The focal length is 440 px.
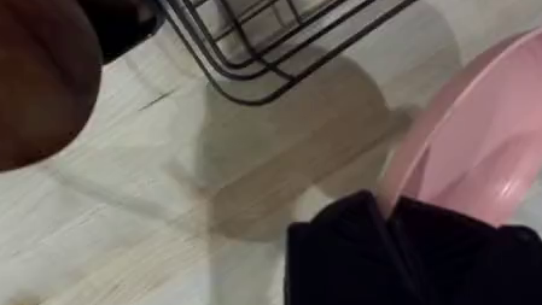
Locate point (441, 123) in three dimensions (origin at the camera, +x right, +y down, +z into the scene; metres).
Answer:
(0.068, -0.011, 0.175)

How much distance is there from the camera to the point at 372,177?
40.7cm

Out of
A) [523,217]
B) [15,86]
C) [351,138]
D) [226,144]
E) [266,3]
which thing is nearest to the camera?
[15,86]

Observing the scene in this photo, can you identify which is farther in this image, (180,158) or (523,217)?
(523,217)

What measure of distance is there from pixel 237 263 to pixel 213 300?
0.043 metres

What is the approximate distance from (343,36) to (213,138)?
5.38 inches

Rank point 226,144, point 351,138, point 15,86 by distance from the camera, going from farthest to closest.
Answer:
point 351,138
point 226,144
point 15,86

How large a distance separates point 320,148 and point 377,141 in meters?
0.054

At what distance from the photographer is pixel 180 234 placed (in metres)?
0.380

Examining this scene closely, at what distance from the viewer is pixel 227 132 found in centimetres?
36.7

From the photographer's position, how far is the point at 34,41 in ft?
0.427

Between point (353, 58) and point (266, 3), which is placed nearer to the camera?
point (266, 3)

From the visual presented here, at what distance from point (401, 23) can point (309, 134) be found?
0.121 m

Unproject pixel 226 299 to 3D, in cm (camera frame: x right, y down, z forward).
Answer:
(-4.2, 13.8, 40.6)

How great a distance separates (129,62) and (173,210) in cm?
12.5

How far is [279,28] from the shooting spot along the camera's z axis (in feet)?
1.164

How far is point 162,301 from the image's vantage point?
1.285 ft

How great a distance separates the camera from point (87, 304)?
1.235 ft

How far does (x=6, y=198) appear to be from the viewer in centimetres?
34.1

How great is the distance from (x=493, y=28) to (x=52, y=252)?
1.399 ft

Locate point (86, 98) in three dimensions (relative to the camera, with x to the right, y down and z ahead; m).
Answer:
(-0.056, -0.016, 0.136)

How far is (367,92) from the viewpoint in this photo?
38.6 centimetres

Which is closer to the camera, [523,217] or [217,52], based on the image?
[217,52]
